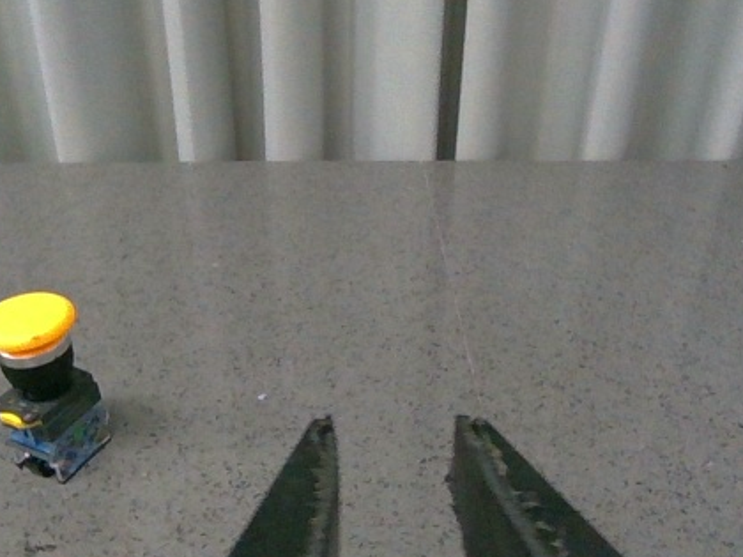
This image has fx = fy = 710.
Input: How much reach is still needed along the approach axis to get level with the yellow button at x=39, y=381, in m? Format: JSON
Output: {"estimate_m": 0.156}
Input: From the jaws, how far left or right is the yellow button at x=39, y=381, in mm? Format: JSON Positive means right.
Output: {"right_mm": -123}
